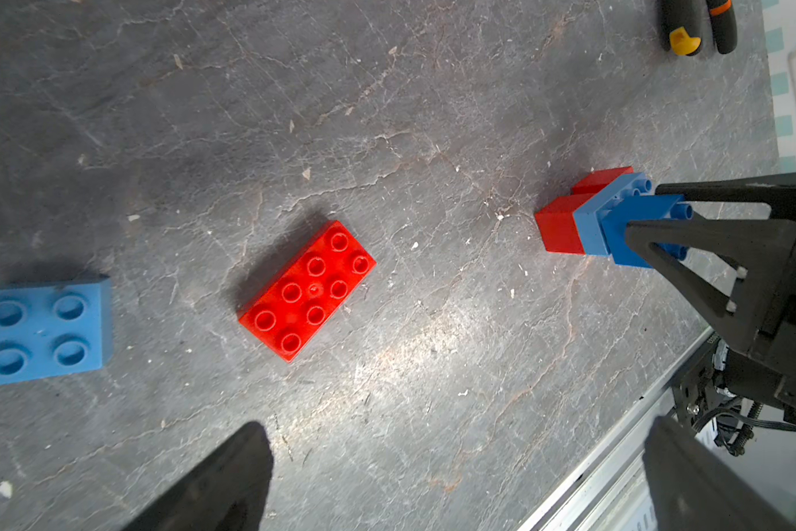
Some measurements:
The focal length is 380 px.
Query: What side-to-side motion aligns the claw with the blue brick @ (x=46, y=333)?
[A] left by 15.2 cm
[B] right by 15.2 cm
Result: A
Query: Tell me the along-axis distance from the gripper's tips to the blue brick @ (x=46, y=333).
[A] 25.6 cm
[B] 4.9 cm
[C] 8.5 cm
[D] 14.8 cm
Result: B
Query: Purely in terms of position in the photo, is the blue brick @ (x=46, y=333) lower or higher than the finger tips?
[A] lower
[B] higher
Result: B
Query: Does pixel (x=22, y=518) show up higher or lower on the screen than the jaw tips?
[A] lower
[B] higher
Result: A
